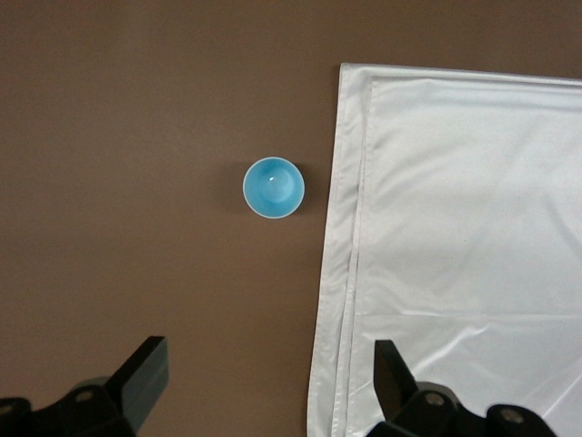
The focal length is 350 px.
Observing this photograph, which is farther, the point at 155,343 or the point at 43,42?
the point at 43,42

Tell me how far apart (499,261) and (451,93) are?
0.870ft

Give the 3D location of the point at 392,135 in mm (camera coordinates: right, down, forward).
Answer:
(142, -126, 509)

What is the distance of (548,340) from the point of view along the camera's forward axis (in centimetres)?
56.1

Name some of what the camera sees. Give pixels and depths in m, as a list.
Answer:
- white cloth [473,228]: 0.532 m
- blue cup [274,188]: 0.518 m

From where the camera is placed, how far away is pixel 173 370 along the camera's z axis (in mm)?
558

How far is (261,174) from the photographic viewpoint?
19.80 inches

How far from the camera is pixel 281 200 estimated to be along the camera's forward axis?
51.7 centimetres

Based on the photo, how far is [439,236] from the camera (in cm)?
53.3

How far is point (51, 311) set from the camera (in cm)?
54.0

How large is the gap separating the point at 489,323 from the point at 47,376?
70.6cm

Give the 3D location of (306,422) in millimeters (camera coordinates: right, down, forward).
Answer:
(21, 329, 575)

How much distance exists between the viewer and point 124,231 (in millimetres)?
526

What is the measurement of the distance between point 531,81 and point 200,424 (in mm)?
730

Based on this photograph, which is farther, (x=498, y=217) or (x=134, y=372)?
(x=498, y=217)

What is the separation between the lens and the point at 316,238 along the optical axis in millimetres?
533

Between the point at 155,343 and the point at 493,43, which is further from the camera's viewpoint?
the point at 493,43

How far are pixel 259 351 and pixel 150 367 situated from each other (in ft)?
1.472
